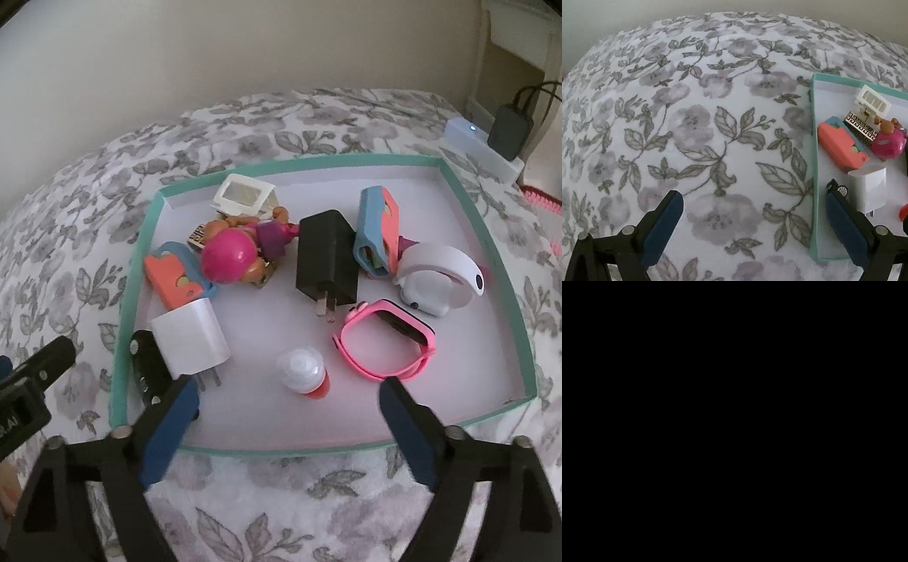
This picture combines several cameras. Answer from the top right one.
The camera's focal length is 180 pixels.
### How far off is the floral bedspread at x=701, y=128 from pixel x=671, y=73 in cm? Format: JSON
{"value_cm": 14.6}

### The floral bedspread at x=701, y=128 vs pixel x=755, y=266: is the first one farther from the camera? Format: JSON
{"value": true}

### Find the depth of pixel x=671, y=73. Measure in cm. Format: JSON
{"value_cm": 30.4}

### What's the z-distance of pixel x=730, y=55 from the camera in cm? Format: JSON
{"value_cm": 30.5}

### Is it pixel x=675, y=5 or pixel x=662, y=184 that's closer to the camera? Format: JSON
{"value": "pixel x=662, y=184"}

